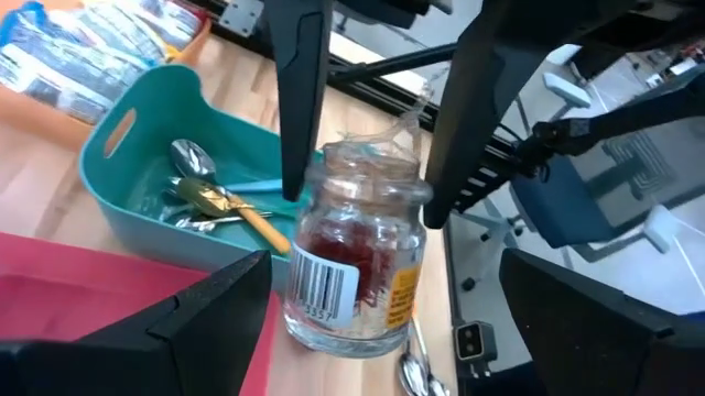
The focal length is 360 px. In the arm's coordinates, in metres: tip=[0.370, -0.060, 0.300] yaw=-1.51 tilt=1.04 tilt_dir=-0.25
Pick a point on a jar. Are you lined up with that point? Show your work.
Jar: pixel (358, 243)
Where the gripper would land if it went straight down: (388, 263)
Gap right in the image ≈ -0.016 m
Gap up in the image ≈ -0.002 m
Image right, in the arm's axes = (cos(yaw), sin(yaw)) = (cos(-1.51), sin(-1.51)) = (0.061, -0.998)
Image up, in the arm's axes = (-sin(yaw), cos(yaw)) = (0.998, 0.061)
Move = gap right × image right + gap up × image up = -0.016 × (0.061, -0.998) + (-0.002) × (0.998, 0.061) = (-0.003, 0.016) m
New position = tip + move = (0.370, -0.060) + (-0.003, 0.016) = (0.367, -0.044) m
Length of the move = √((-0.003)² + 0.016²) = 0.016 m
Lined up (within 0.02 m)? 0.016 < 0.02, so yes
